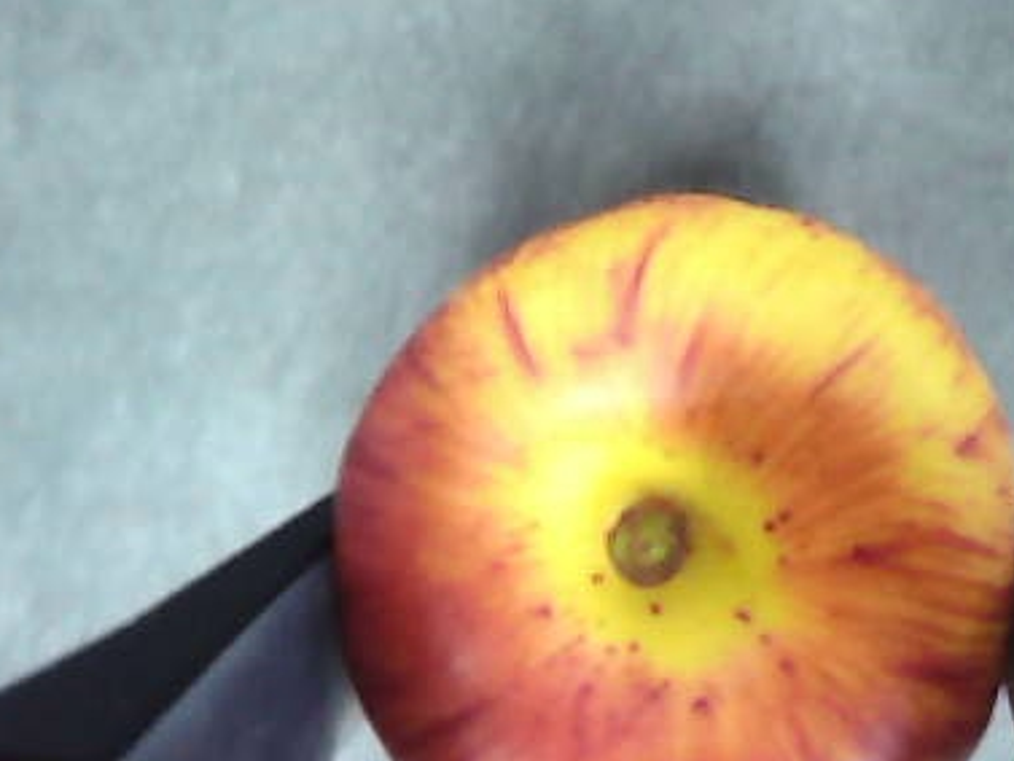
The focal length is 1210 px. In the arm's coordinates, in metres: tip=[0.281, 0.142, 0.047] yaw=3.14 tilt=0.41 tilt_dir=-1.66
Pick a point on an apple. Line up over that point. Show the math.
Apple: at (679, 539)
Going straight down, the gripper lands at: (684, 520)
Gap right in the image ≈ -0.002 m
Gap up in the image ≈ 0.003 m
Image right, in the arm's axes = (cos(yaw), sin(yaw)) = (cos(3.14), sin(3.14)) = (-1.000, 0.002)
Image up, in the arm's axes = (-sin(yaw), cos(yaw)) = (-0.002, -1.000)
Move = gap right * image right + gap up * image up = -0.002 * (-1.000, 0.002) + 0.003 * (-0.002, -1.000) = (0.002, -0.003) m
Goal = tip + move = (0.281, 0.142) + (0.002, -0.003) = (0.283, 0.139) m
Length of the move = sqrt(0.002^2 + (-0.003)^2) = 0.004 m
Lined up before the move (within 0.02 m)? 0.004 < 0.02, so yes
